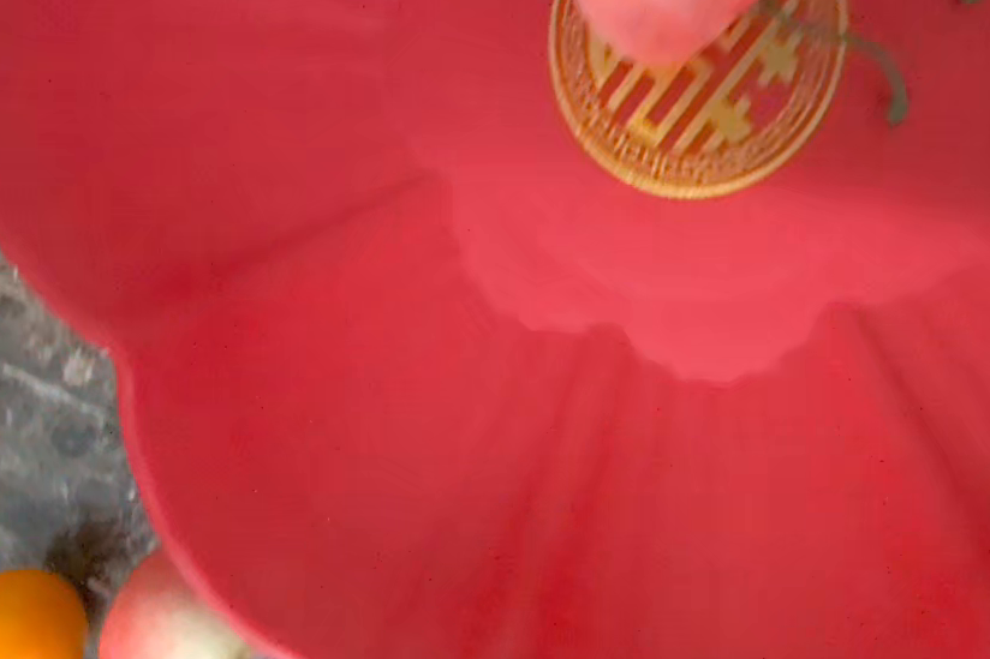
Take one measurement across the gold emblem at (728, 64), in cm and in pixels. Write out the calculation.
Real size ≈ 5.9 cm
Opposite edges: (560, 111), (846, 32)
Apparent size = √((846 − 560)² + (111 − 32)²) = 297 px
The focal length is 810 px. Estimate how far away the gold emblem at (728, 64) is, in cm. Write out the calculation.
Distance from the camera = focal length × real size / apparent size = 810 × 5.9 / 297 = 16.1 cm
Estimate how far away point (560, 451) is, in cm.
16.9
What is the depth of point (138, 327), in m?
0.147
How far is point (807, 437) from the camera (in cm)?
16.3
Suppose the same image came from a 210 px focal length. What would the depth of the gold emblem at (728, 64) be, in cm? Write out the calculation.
Distance from the camera = focal length × real size / apparent size = 210 × 5.9 / 297 = 4.2 cm
